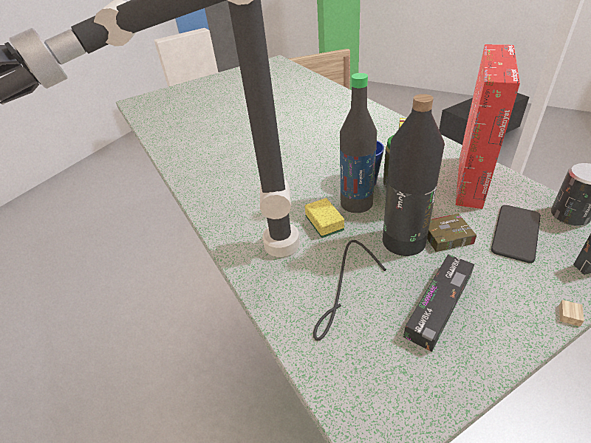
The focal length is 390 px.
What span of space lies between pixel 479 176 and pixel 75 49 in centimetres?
78.9

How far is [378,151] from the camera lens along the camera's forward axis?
94.3 centimetres

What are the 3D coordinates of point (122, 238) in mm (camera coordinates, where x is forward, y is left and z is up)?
(2306, 1022, -98)

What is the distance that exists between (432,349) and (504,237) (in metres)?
0.316

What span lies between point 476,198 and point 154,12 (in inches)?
28.20

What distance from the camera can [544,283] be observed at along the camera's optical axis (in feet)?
2.311

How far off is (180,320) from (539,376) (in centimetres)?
150.9

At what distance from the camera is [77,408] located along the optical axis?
60.86 inches

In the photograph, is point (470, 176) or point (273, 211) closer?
point (273, 211)

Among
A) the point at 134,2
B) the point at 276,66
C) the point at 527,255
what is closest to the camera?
the point at 134,2

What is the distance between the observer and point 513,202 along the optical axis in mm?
878

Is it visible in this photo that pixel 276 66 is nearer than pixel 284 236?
No

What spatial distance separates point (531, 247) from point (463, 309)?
21.4 cm

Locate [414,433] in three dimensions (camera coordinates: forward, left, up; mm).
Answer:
(535, -162, -291)

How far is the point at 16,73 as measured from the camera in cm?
64.8

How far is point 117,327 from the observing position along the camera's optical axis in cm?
182.5

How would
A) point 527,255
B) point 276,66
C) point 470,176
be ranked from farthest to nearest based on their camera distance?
point 276,66
point 470,176
point 527,255

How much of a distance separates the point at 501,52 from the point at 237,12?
572 millimetres

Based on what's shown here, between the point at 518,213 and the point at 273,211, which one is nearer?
the point at 273,211

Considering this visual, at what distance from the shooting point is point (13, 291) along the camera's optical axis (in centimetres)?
205.5

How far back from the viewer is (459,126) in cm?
261.8

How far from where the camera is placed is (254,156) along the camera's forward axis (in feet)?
3.671

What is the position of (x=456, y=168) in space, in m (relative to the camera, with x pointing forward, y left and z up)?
(0.994, -0.408, 0.134)
